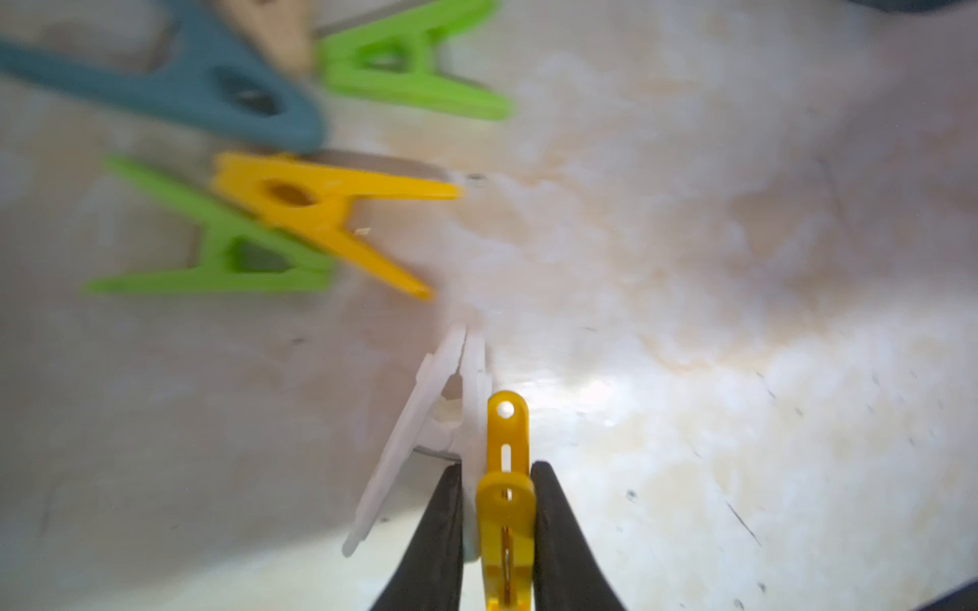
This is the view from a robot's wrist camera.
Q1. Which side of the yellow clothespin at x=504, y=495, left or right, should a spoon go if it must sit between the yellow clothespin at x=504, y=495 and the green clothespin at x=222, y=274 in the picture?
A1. Left

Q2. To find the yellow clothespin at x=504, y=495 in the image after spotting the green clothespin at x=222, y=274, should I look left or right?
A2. Right

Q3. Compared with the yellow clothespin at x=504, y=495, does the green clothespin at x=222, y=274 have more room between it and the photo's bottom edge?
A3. Yes

